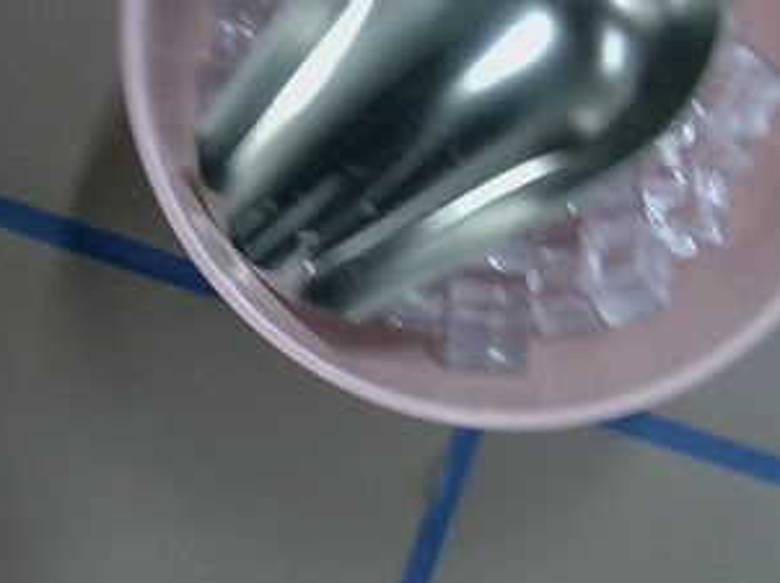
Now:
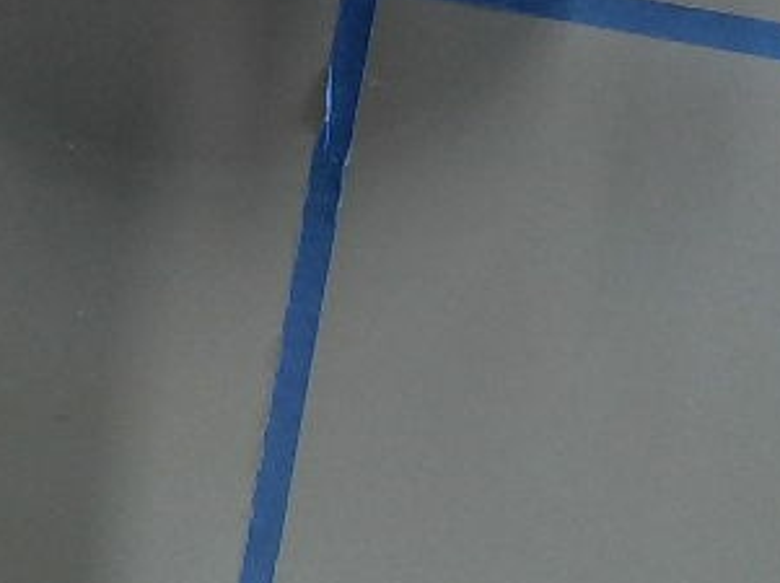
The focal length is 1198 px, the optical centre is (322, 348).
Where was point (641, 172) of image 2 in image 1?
[680, 568]
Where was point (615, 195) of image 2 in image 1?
out of view
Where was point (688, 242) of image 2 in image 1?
out of view
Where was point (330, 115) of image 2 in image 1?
[441, 490]
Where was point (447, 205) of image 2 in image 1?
[523, 575]
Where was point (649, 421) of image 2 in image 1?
out of view
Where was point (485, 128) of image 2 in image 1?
[564, 516]
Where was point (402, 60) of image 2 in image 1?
[506, 453]
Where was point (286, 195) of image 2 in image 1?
[395, 549]
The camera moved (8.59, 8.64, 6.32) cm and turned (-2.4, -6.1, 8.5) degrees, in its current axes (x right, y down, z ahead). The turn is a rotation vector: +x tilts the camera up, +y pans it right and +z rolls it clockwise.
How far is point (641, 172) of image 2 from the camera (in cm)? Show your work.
Match in image 1: (680, 568)
Lens distortion: small
Without the rotation = (680, 568) rotated by (2.4, 6.1, -8.5) degrees = (847, 458)
Parallax in y = 458 − 172 = 286 px
Pixels from centre = 458 − 348 = 110 px
Depth = (focal length × move down − pixels from centre × move ahead) / parallax = (1198 × 8.64 − 110 × 6.32) / 286 = (10350.72 − 695.2) / 286 = 9655.52 / 286 = 33.8 cm
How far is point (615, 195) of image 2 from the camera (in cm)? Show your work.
Match in image 1: out of view, so can't triangulate
Depth by eye ≈ 34.0 cm
